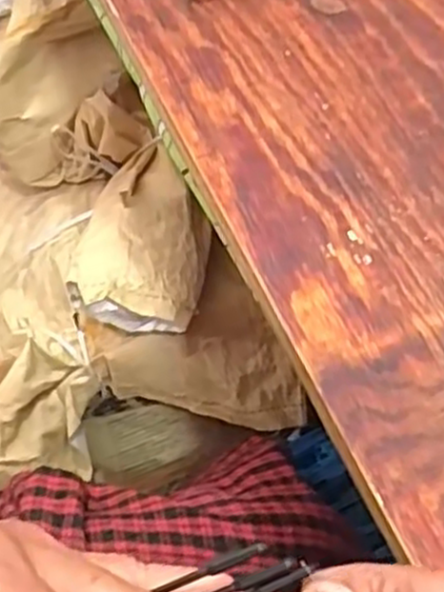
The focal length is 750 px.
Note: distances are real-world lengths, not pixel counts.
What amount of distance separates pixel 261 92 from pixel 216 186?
7.1cm

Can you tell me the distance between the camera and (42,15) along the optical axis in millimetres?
734

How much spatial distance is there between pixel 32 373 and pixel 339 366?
51.2 cm

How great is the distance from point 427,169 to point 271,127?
3.31 inches

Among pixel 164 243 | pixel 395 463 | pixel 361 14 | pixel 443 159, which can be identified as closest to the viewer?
pixel 395 463

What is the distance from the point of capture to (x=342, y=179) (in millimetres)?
392

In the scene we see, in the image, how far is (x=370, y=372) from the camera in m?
0.339

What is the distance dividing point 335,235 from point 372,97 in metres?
0.097

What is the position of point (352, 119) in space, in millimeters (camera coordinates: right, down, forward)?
(70, -95, 413)

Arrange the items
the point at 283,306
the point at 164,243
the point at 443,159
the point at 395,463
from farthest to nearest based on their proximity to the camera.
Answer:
1. the point at 164,243
2. the point at 443,159
3. the point at 283,306
4. the point at 395,463

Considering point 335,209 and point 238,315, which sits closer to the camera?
point 335,209

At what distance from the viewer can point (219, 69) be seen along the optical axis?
42.0 cm

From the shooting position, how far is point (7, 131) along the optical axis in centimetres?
81.3

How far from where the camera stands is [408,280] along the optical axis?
0.365 m

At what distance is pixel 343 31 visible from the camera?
0.446 meters

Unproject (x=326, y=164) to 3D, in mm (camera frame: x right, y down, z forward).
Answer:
(54, -68, 396)

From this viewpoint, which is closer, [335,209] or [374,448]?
[374,448]

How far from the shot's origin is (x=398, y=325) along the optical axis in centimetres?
35.4

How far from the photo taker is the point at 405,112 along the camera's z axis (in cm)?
41.9

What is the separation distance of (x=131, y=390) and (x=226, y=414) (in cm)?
10.2

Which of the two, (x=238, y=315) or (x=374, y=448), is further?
(x=238, y=315)

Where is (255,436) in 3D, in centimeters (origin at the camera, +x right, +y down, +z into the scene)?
(3.2, 13.4, 71.9)

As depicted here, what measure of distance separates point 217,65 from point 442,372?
0.207 metres
